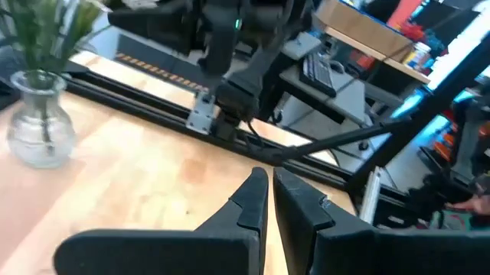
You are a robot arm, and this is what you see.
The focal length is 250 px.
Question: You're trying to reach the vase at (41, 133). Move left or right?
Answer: Left.

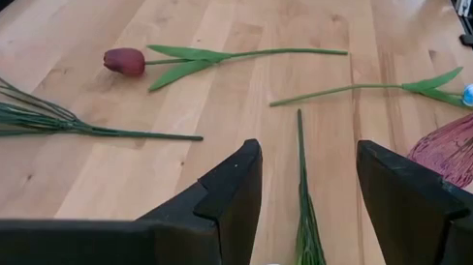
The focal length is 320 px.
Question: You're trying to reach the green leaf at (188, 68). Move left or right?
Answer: Left.

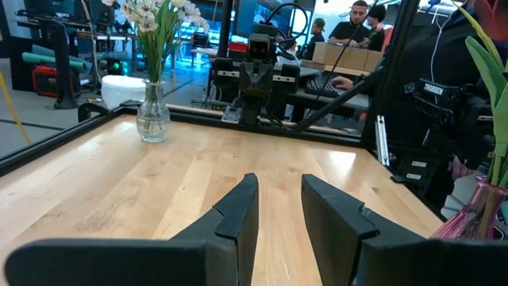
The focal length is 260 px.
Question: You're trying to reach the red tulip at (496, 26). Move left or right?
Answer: Right.

